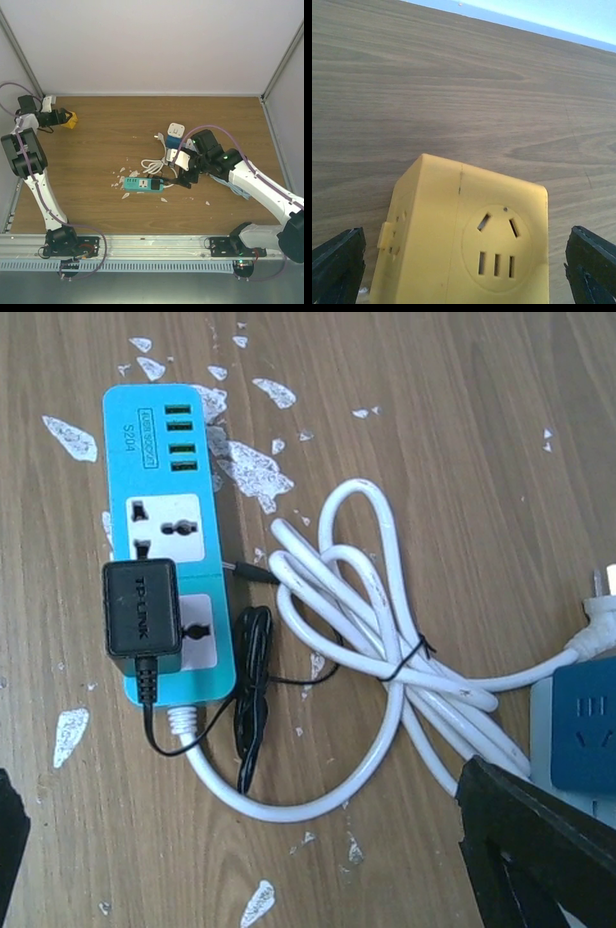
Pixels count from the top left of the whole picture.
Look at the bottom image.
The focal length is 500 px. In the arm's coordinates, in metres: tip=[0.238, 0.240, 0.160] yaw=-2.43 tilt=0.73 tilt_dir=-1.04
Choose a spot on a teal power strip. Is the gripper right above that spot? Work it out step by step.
Teal power strip: pixel (167, 524)
Where the gripper would land: (193, 771)
Error right in the image ≈ -0.015 m
Error up in the image ≈ 0.111 m
Image right, in the arm's axes = (cos(yaw), sin(yaw)) = (cos(-2.43), sin(-2.43)) = (-0.757, -0.653)
Image up, in the arm's axes = (-sin(yaw), cos(yaw)) = (0.653, -0.757)
Move = error right × image right + error up × image up = -0.015 × (-0.757, -0.653) + 0.111 × (0.653, -0.757) = (0.084, -0.074) m
Goal = tip + move = (0.238, 0.240) + (0.084, -0.074) = (0.322, 0.166) m
Distance to move = √(0.084² + (-0.074)²) = 0.112 m
Lined up (within 0.02 m)? 0.112 ≥ 0.02, so no
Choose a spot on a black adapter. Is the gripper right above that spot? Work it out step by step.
Black adapter: pixel (138, 607)
Where the gripper would land: (193, 771)
Error right in the image ≈ -0.025 m
Error up in the image ≈ 0.057 m
Image right, in the arm's axes = (cos(yaw), sin(yaw)) = (cos(-2.43), sin(-2.43)) = (-0.757, -0.653)
Image up, in the arm's axes = (-sin(yaw), cos(yaw)) = (0.653, -0.757)
Move = error right × image right + error up × image up = -0.025 × (-0.757, -0.653) + 0.057 × (0.653, -0.757) = (0.056, -0.027) m
Goal = tip + move = (0.238, 0.240) + (0.056, -0.027) = (0.294, 0.213) m
Distance to move = √(0.056² + (-0.027)²) = 0.062 m
Lined up (within 0.02 m)? 0.062 ≥ 0.02, so no
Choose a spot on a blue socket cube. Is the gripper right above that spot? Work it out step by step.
Blue socket cube: pixel (597, 737)
Where the gripper would land: (193, 771)
Error right in the image ≈ 0.168 m
Error up in the image ≈ 0.012 m
Image right, in the arm's axes = (cos(yaw), sin(yaw)) = (cos(-2.43), sin(-2.43)) = (-0.757, -0.653)
Image up, in the arm's axes = (-sin(yaw), cos(yaw)) = (0.653, -0.757)
Move = error right × image right + error up × image up = 0.168 × (-0.757, -0.653) + 0.012 × (0.653, -0.757) = (-0.119, -0.119) m
Goal = tip + move = (0.238, 0.240) + (-0.119, -0.119) = (0.119, 0.121) m
Distance to move = √((-0.119)² + (-0.119)²) = 0.168 m
Lined up (within 0.02 m)? 0.168 ≥ 0.02, so no
